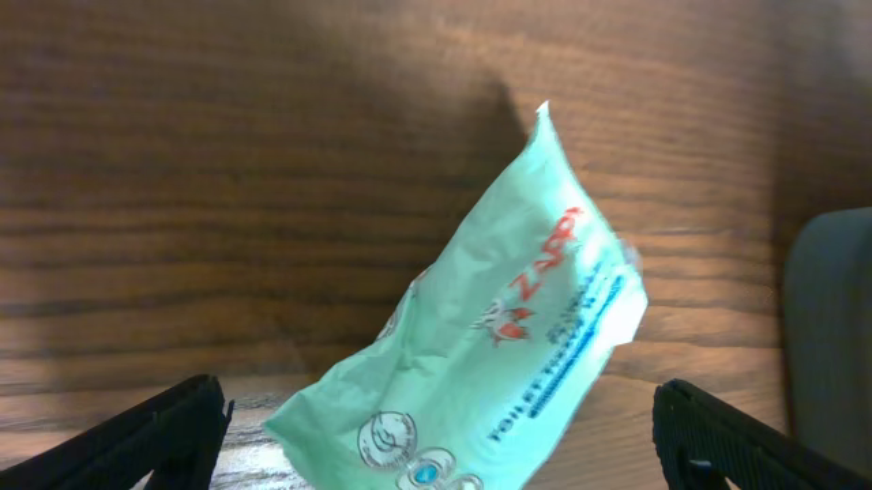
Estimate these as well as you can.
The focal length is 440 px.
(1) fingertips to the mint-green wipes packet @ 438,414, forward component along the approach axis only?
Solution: 0.3 inches
